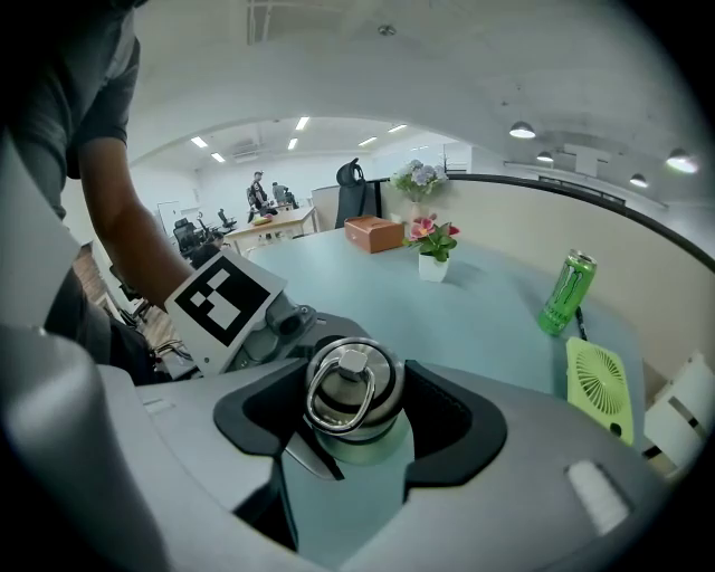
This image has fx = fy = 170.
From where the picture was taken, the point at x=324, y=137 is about 4128 mm away.
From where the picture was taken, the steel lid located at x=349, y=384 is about 85 mm away.
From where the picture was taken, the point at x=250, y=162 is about 3960 mm away.
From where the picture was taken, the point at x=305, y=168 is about 4593 mm away.
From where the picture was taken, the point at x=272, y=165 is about 4255 mm away.
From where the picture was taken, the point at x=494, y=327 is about 243 mm away.
